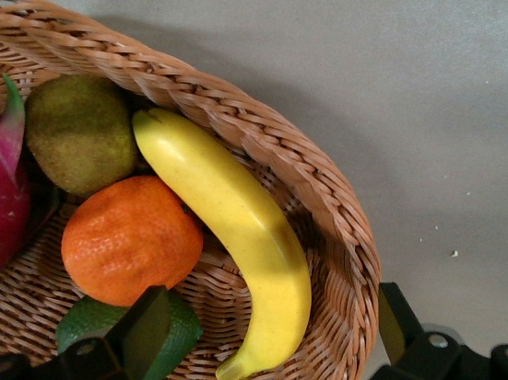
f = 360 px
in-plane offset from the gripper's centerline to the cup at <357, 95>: not in the image
wrist frame vert delta from the gripper axis to the brownish kiwi at <81, 132>: up 72mm
pixel of the banana: <235, 228>
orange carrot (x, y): no orange carrot visible
